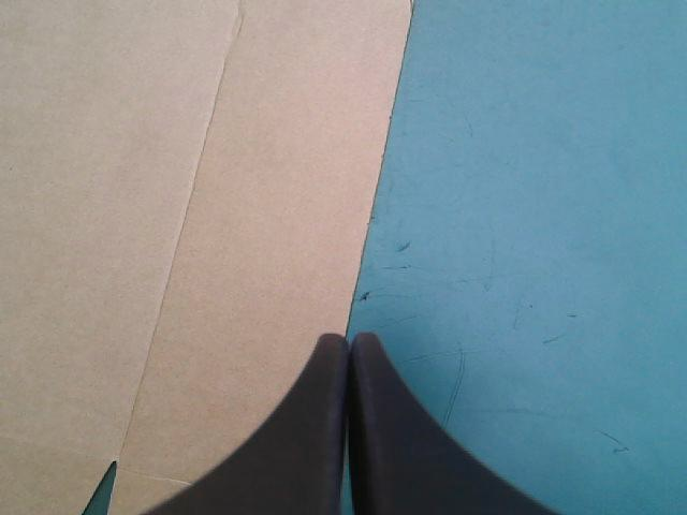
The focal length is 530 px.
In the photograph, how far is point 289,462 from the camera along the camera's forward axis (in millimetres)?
70

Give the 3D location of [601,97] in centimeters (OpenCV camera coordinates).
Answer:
(13.7, -7.2, 28.2)

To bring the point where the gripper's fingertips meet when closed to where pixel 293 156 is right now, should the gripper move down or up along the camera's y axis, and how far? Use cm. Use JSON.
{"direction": "up", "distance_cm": 7.4}

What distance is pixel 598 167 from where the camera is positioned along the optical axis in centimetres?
27.6

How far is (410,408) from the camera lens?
0.09m

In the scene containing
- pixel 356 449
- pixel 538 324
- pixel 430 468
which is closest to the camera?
pixel 430 468

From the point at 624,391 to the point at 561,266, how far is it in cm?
6.5

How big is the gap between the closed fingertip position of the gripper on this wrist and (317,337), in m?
0.15

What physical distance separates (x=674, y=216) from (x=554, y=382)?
0.10 meters

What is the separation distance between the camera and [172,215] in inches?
11.30

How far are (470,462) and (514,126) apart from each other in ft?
0.79

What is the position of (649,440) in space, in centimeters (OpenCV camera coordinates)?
(14.4, 9.8, 25.1)

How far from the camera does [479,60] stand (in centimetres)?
29.1

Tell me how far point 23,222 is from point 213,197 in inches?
4.13

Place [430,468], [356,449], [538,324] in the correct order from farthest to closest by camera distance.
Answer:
[538,324] > [356,449] > [430,468]

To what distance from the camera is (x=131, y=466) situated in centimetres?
26.4

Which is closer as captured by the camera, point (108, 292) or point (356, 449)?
point (356, 449)

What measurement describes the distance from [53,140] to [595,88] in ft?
0.97

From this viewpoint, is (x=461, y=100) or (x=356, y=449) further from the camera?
(x=461, y=100)

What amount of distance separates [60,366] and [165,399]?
59 mm

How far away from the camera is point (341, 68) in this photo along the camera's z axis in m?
0.30

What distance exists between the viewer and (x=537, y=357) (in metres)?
0.26

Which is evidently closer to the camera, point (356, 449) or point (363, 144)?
point (356, 449)

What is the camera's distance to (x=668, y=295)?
262mm

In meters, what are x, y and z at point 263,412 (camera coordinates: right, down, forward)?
(-0.039, 0.089, 0.264)

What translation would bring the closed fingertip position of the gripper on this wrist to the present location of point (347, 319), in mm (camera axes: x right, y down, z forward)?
(1, 12, 148)

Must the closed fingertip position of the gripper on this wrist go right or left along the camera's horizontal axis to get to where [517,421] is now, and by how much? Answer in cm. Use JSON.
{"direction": "right", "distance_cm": 8.3}
